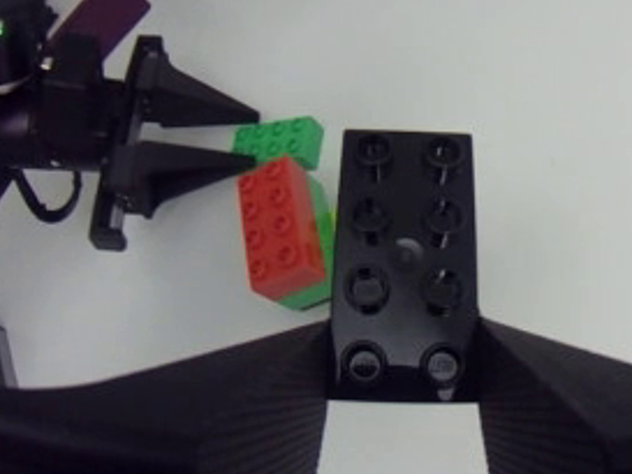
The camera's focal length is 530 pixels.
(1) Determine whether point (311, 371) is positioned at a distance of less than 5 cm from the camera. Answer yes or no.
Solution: No
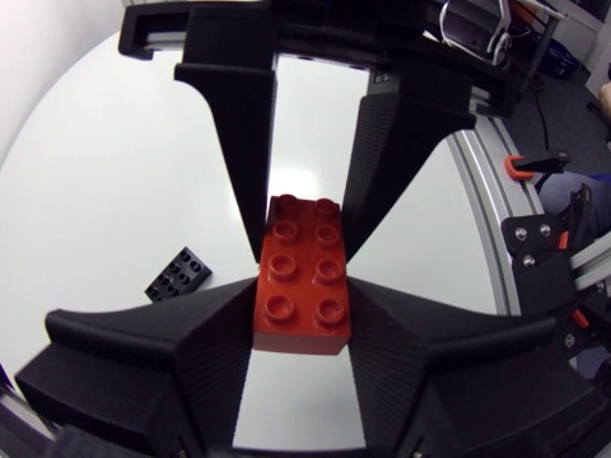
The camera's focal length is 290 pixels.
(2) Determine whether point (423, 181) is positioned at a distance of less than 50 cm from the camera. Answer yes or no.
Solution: Yes
